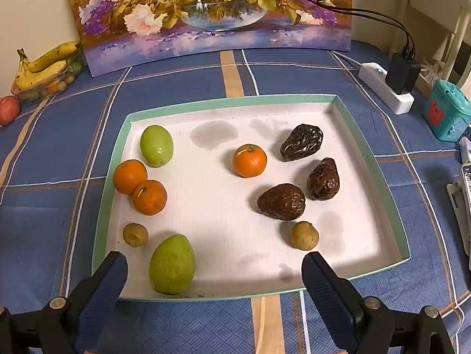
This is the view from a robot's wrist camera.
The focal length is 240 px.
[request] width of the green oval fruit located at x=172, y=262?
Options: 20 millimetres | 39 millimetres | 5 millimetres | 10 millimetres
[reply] 39 millimetres
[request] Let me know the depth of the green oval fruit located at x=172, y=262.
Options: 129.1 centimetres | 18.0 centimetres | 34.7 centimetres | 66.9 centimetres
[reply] 18.0 centimetres
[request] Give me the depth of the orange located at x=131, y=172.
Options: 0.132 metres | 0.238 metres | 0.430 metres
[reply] 0.238 metres
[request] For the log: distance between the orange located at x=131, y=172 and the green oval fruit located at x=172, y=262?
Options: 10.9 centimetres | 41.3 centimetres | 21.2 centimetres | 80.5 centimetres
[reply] 10.9 centimetres
